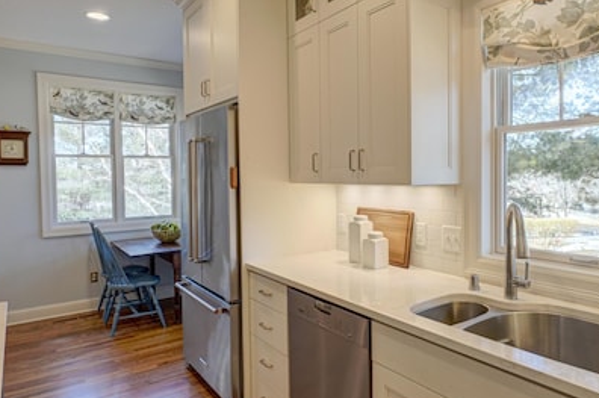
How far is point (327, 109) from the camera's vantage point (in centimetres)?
221

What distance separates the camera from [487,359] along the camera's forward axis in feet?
3.78

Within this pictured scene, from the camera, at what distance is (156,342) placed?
3.71 metres

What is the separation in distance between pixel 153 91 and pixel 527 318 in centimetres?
437

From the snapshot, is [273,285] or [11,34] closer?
[273,285]

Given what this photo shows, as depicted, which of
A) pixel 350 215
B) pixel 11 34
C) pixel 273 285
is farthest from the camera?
pixel 11 34

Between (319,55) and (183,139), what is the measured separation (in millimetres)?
1183

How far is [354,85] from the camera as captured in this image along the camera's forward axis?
2026 mm

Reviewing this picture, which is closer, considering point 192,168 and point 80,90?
point 192,168

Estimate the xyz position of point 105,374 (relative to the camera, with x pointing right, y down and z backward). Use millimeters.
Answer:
(-1326, 1210, -3173)

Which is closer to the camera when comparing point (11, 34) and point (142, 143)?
point (11, 34)

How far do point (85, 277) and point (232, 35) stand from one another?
3.22 meters

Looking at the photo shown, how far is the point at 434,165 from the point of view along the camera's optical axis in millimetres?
1843

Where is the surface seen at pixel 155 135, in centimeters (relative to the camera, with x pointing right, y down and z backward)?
(-155, -70, -485)

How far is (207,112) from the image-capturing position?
2613 mm

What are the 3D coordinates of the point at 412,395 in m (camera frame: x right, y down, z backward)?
(0.38, 0.66, -1.43)

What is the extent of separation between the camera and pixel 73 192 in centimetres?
448

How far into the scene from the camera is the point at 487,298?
164 cm

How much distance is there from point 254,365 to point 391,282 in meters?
1.00

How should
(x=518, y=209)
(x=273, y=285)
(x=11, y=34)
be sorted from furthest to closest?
(x=11, y=34) → (x=273, y=285) → (x=518, y=209)

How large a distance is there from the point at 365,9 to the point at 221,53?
97 centimetres

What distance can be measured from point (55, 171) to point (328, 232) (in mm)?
3047

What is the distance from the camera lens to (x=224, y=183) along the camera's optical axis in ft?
7.92
